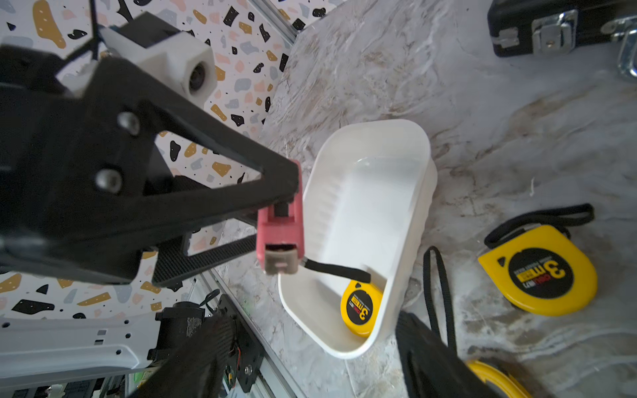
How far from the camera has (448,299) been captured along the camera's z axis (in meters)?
0.219

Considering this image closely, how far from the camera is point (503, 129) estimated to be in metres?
0.235

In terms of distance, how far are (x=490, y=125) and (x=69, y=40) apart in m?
0.775

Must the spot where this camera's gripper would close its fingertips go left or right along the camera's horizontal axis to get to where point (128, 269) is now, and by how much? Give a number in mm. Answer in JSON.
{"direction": "left", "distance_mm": 85}

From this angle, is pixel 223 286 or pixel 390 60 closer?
pixel 390 60

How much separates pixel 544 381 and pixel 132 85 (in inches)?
11.85

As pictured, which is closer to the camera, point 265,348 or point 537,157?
point 537,157

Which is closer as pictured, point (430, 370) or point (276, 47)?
point (430, 370)

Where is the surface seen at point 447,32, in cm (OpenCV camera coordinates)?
(19.2, -22.2, 32.0)

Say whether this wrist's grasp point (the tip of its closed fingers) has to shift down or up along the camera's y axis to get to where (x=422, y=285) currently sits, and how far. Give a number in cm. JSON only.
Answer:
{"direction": "down", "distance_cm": 3.8}

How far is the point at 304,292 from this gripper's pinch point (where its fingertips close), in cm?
23.3

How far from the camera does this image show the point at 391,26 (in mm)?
409

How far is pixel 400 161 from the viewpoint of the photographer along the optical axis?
0.307 metres

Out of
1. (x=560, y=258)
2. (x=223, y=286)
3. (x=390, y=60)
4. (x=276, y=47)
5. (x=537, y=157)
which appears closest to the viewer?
(x=560, y=258)

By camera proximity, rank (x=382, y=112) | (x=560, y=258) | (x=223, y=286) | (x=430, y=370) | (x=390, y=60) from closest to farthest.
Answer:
(x=430, y=370), (x=560, y=258), (x=382, y=112), (x=390, y=60), (x=223, y=286)

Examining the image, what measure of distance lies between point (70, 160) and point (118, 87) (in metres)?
0.028

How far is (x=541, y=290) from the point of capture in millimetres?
163

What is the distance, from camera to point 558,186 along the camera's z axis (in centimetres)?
19.3

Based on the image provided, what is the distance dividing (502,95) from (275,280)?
411mm

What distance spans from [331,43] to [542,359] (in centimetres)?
60.4

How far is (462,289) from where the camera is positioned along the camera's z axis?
0.715 ft

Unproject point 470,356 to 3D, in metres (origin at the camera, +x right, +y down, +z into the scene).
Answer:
(0.140, 0.132, 0.199)

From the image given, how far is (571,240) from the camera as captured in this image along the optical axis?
0.179 meters

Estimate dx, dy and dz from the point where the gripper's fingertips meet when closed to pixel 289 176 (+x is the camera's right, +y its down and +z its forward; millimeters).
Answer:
(-11, -59, 1)

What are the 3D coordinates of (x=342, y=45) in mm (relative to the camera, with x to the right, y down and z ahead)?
(66, -318, 503)

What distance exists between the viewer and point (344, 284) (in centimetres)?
31.0

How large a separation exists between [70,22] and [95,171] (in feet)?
2.236
